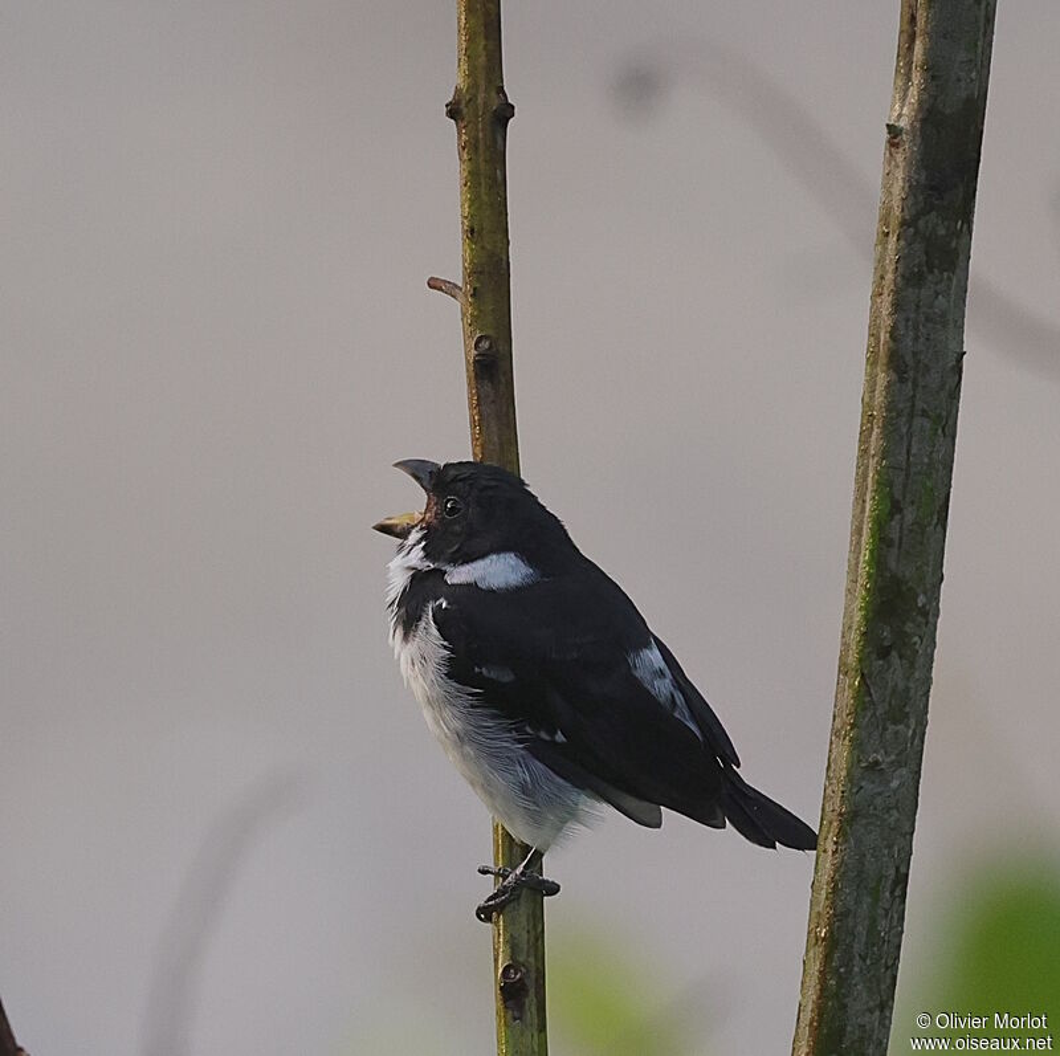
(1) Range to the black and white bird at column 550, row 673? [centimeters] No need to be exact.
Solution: 41 centimeters.
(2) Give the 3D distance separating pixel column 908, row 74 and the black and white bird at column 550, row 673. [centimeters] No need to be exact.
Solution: 17 centimeters.
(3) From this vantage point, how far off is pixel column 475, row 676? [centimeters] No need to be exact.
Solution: 41 centimeters.
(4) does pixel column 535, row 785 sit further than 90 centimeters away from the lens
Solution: No.
